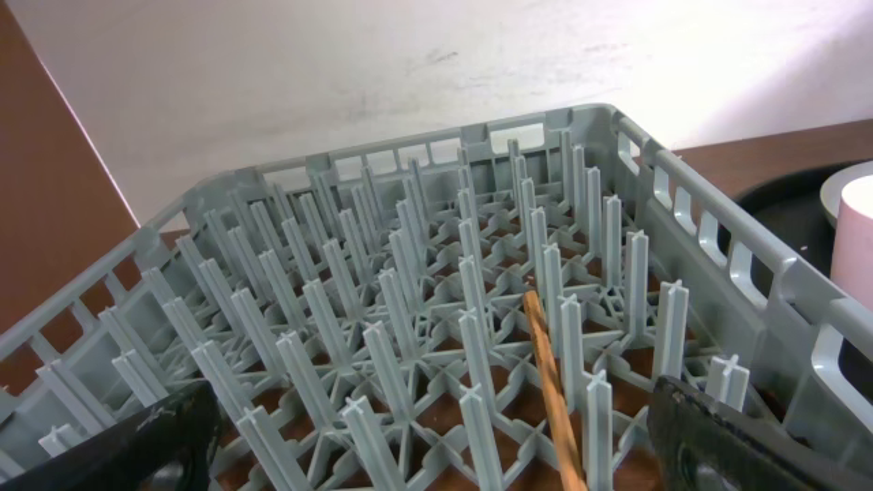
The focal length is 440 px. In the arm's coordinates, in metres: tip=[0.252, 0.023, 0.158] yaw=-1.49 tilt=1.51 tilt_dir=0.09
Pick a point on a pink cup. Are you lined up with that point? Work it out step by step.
Pink cup: pixel (853, 244)
Where the gripper would land if lowered vertically: below the picture
Error right in the picture: about 0.232 m
Error up in the picture: about 0.160 m
Picture right, in the arm's axes = (cos(yaw), sin(yaw)) = (cos(-1.49), sin(-1.49)) = (0.081, -0.997)
Picture up, in the arm's axes = (-sin(yaw), cos(yaw)) = (0.997, 0.081)
Move = error right * picture right + error up * picture up = 0.232 * (0.081, -0.997) + 0.160 * (0.997, 0.081) = (0.178, -0.218) m
New position = tip + move = (0.252, 0.023) + (0.178, -0.218) = (0.430, -0.195) m
Length of the move = sqrt(0.178^2 + (-0.218)^2) = 0.281 m
Lined up (within 0.02 m)? 0.281 >= 0.02, so no
